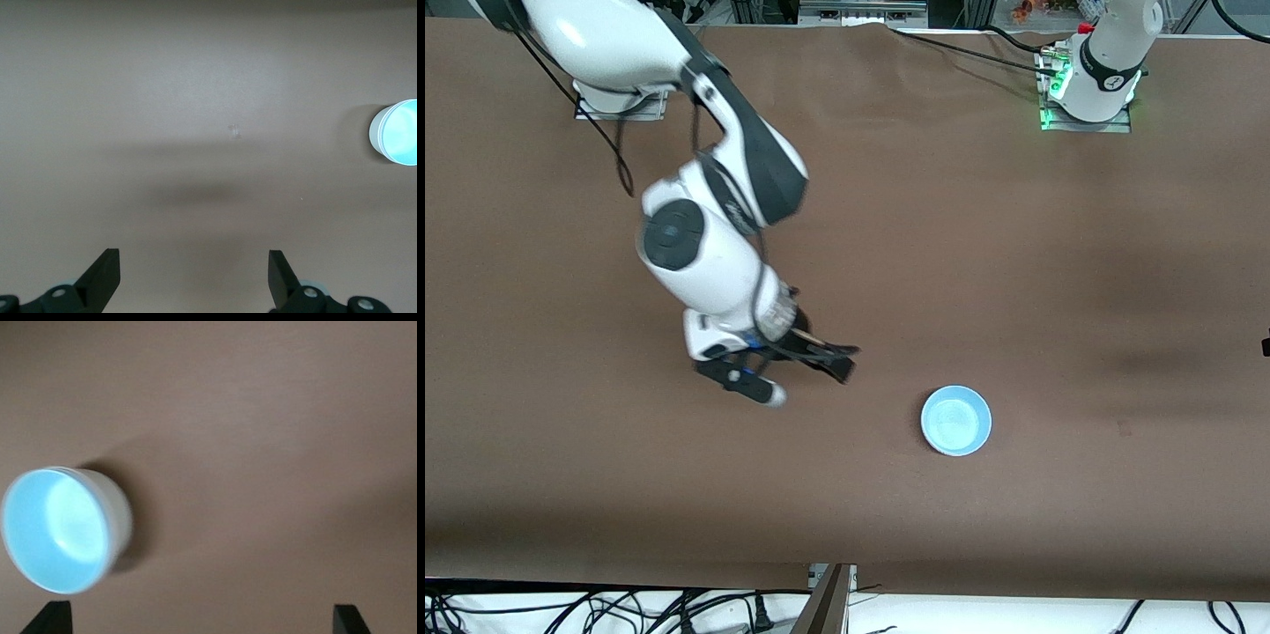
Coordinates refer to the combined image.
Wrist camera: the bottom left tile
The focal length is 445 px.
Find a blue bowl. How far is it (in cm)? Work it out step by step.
Location: (59, 531)
Opposite edges: (0, 530), (132, 530)
Size in pixels = 132 - 0 = 132 px
Physical size: about 13.2 cm
Depth = focal length * physical size / size in pixels = 445 * 13.2 / 132 = 44.5 cm
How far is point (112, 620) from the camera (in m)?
0.478
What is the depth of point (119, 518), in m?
0.414
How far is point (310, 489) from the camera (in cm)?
38.4
